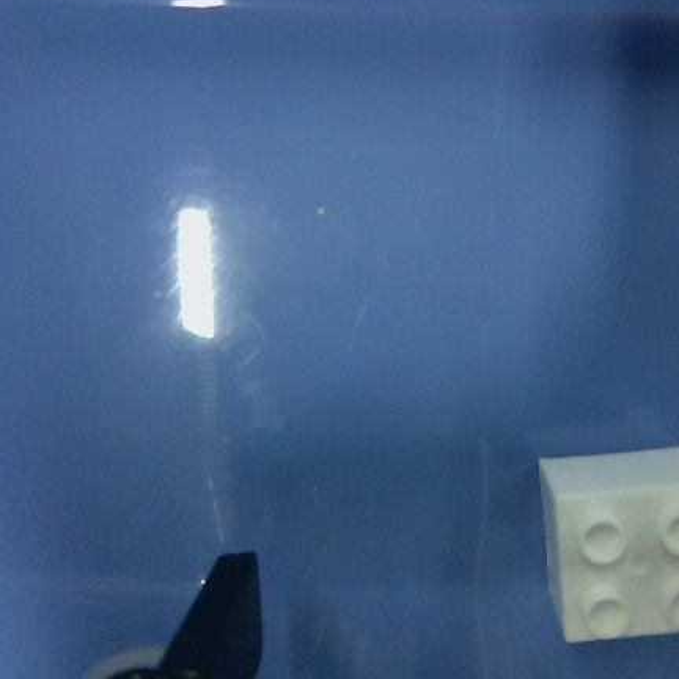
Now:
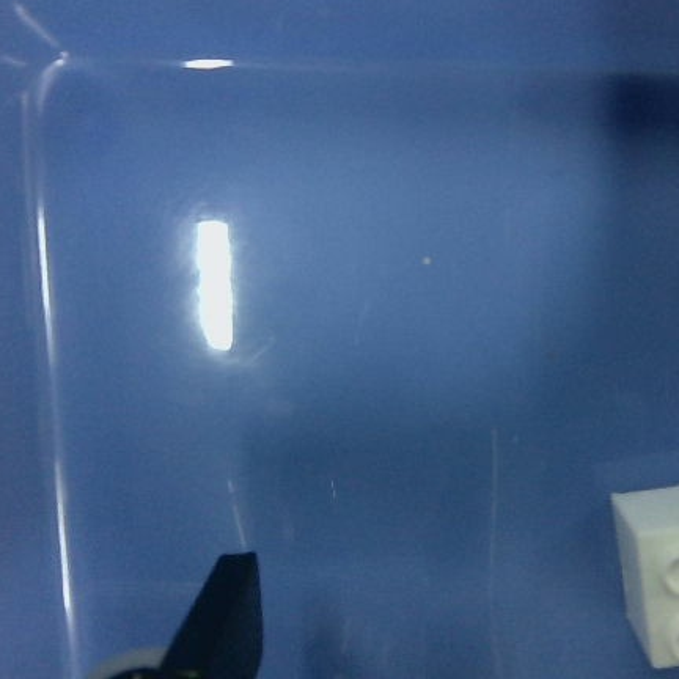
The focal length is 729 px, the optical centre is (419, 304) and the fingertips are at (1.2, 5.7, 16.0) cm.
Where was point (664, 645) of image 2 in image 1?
[578, 617]
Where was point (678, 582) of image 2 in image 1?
[596, 550]
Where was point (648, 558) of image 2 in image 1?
[566, 525]
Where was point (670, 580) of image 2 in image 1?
[588, 548]
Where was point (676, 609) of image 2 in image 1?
[593, 579]
